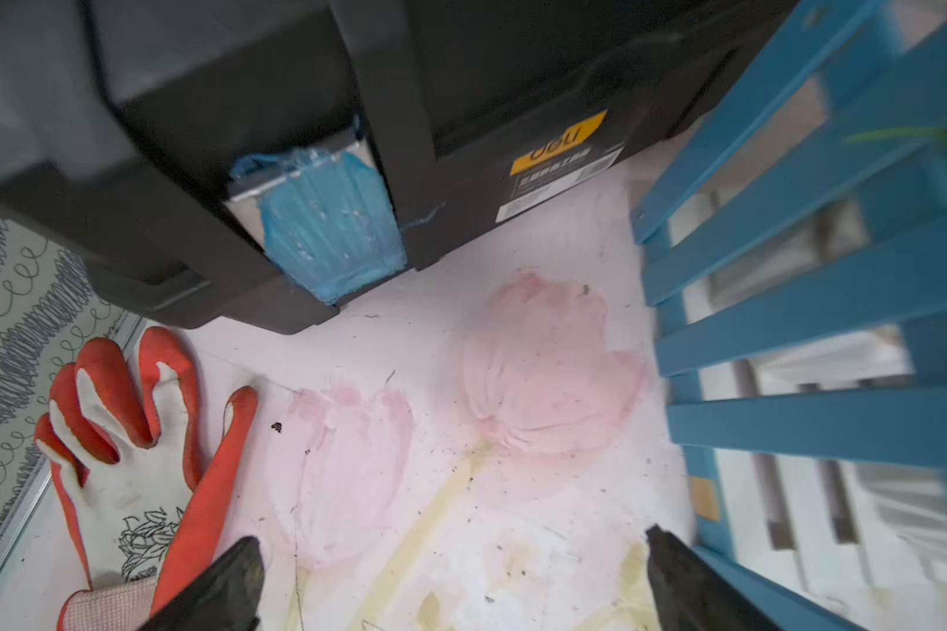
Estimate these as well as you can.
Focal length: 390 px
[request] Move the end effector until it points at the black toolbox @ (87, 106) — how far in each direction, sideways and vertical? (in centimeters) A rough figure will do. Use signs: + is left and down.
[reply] (8, -9)
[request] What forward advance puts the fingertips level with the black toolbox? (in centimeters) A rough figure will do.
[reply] 3
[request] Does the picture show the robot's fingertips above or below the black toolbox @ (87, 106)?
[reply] below
